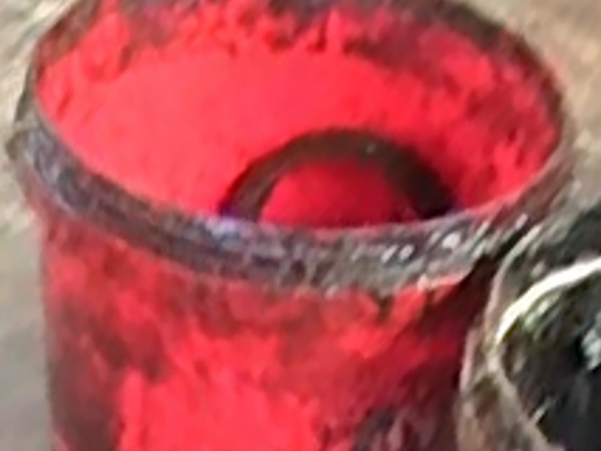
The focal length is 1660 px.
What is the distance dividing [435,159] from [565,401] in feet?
0.701

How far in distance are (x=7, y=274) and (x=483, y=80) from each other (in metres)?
0.416

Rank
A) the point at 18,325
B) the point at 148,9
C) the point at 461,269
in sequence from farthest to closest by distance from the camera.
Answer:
the point at 18,325 > the point at 148,9 > the point at 461,269

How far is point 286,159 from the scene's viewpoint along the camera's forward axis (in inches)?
45.34

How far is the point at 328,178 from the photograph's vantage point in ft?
3.746

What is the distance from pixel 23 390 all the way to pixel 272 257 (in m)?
0.376

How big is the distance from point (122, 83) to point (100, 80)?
2.4cm

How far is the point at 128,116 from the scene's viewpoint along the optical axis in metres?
1.076

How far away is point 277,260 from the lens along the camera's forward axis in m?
0.829

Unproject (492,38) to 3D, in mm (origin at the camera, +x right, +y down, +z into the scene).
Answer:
(122, -120, 1065)

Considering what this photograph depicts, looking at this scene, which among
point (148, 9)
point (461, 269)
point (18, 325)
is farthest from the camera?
point (18, 325)

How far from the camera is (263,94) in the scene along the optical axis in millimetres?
1128

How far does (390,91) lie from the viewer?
3.683ft

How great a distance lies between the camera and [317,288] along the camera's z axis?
831 mm

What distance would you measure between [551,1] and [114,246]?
1.136 meters

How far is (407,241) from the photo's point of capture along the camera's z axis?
827 millimetres

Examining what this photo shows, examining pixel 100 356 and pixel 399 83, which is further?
pixel 399 83

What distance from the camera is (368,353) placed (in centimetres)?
86.1

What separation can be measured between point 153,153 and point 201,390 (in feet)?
0.876

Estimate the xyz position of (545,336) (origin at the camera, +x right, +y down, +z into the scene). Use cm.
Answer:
(13.8, 6.3, 93.0)

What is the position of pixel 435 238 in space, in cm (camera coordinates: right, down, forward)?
(6.8, 0.6, 83.7)

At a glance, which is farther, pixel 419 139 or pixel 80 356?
pixel 419 139

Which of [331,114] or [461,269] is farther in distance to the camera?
[331,114]
